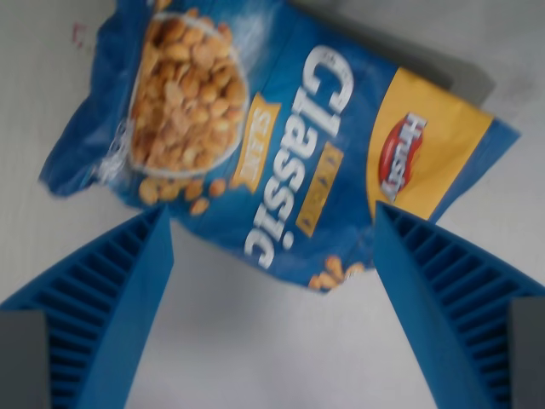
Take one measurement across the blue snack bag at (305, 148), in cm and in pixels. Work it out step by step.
Physical size ≈ 19.8 cm
Edges: (93, 69), (450, 203)
Size in pixels = √((450 − 93)² + (203 − 69)²) = 381 px
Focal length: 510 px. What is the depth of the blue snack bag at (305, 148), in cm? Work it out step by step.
Depth = focal length × physical size / size in pixels = 510 × 19.8 / 381 = 26.5 cm
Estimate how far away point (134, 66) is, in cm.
24.9
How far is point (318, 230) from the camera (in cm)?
29.7
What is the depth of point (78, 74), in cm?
28.7
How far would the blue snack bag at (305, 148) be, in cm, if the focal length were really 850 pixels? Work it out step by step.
Depth = focal length × physical size / size in pixels = 850 × 19.8 / 381 = 44.2 cm
